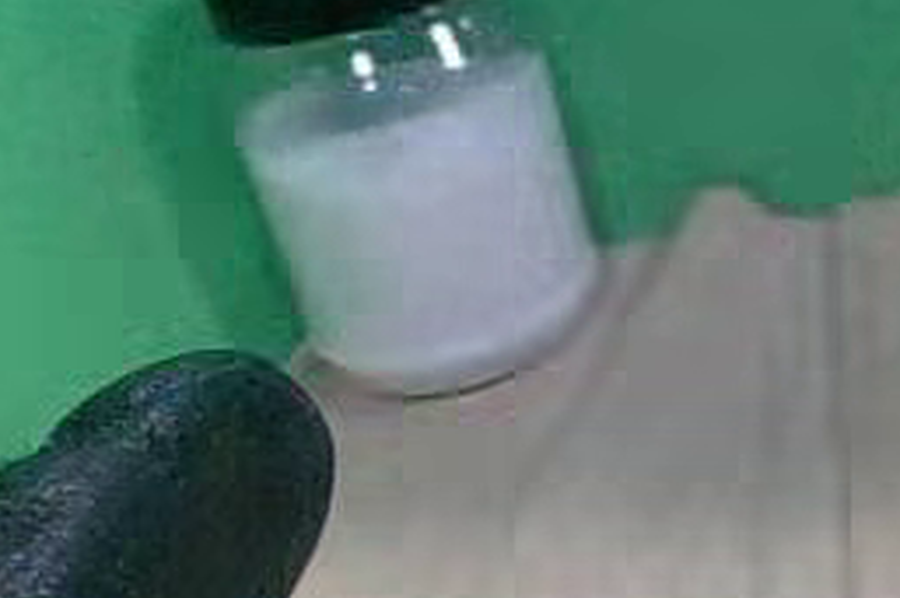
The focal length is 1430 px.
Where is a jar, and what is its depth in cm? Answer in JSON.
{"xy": [397, 120], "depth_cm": 44.4}
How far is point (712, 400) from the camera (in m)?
0.444
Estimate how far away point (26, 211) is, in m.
0.408
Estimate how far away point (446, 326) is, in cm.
47.1
